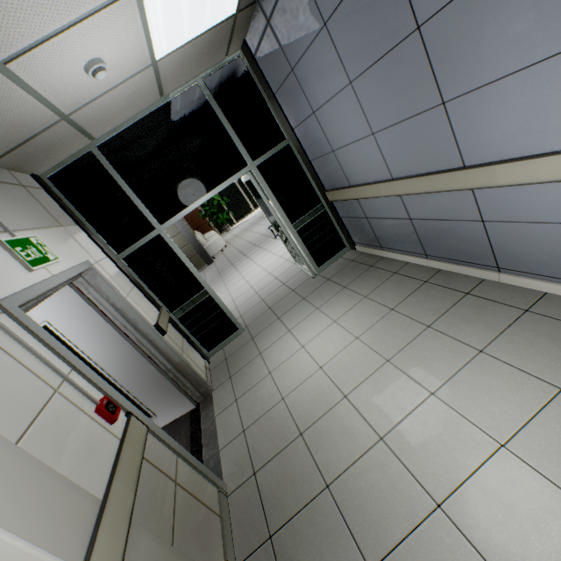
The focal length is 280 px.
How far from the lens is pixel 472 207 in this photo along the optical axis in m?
2.30

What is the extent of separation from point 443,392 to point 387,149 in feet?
7.13

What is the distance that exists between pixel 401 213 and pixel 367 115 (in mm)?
1084

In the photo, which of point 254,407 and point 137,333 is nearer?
point 254,407

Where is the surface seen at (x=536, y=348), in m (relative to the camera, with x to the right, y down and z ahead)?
(1.75, 0.47, 1.92)

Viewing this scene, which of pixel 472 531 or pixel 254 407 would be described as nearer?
pixel 472 531

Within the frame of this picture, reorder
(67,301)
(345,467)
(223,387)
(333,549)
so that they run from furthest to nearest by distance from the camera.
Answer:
(223,387)
(67,301)
(345,467)
(333,549)

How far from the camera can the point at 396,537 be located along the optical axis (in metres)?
1.54

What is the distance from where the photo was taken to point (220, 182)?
4.04m

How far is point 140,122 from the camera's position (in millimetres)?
3588

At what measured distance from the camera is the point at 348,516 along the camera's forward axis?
1745 mm

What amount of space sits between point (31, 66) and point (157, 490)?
2.87m

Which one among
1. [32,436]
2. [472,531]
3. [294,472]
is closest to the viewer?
[32,436]

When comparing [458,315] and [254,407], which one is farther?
[254,407]

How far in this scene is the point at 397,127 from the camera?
7.97 ft

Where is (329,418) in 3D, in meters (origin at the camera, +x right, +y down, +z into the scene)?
(0.41, 1.18, 2.39)

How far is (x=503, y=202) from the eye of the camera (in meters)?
2.06

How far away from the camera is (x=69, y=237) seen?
3.05 metres

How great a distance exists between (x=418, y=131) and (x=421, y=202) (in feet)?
2.32

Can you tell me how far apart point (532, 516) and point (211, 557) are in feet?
5.87

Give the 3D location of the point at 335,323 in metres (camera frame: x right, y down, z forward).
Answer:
(0.67, 0.52, 3.43)

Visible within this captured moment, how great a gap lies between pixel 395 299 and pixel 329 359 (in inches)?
40.1

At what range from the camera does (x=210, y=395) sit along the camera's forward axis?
366 cm
